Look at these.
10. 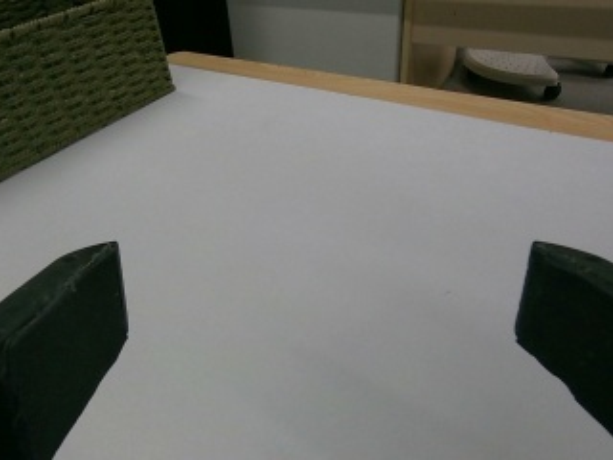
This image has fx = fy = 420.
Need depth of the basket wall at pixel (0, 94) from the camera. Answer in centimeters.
Roughly 36.7 centimetres.
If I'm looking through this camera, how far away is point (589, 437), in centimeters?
Roughly 18.4 centimetres.
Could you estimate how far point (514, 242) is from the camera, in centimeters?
Roughly 27.7 centimetres.
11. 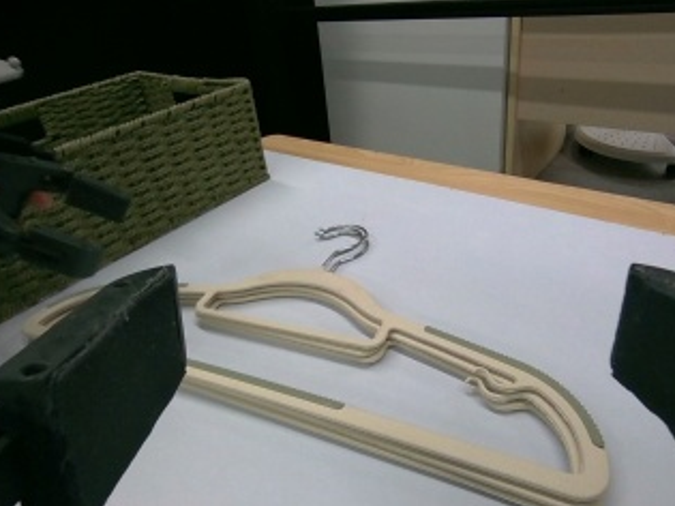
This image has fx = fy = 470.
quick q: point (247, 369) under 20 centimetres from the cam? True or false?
False.
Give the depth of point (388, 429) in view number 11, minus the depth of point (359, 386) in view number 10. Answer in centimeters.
4.4 centimetres.
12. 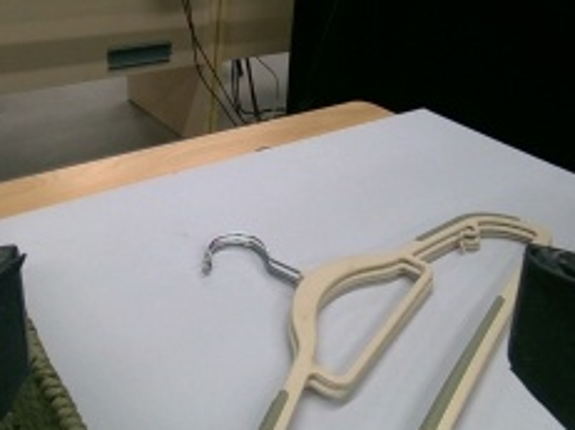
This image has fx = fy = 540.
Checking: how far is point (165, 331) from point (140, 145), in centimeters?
Roughly 166.9 centimetres.
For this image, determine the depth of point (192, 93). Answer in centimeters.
Roughly 191.6 centimetres.
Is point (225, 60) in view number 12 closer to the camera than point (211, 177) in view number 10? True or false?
False.
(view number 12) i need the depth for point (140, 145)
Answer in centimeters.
Roughly 191.9 centimetres.
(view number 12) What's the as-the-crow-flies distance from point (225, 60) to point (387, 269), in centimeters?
Roughly 154.2 centimetres.
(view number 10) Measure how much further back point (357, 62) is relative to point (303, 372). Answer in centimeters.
Roughly 131.7 centimetres.
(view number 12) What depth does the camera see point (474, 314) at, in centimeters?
Roughly 41.4 centimetres.
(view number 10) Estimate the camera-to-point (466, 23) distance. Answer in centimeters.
Roughly 133.4 centimetres.
